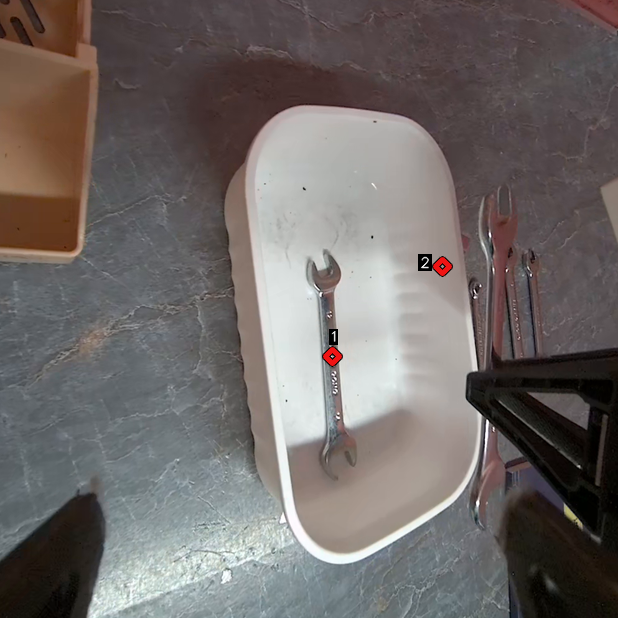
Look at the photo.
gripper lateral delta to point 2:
10.4 cm right
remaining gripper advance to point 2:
22.1 cm
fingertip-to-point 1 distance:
21.6 cm
